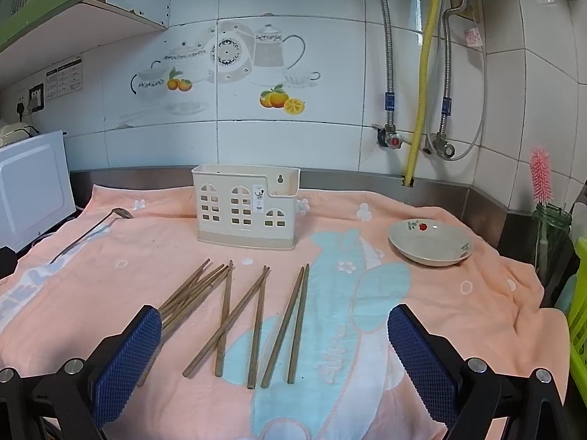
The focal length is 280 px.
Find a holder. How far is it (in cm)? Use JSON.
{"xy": [245, 206], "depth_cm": 49.3}
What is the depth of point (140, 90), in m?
0.577
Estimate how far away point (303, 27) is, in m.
0.489
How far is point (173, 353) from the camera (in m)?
0.295
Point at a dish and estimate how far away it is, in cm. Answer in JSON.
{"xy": [430, 242], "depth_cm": 52.6}
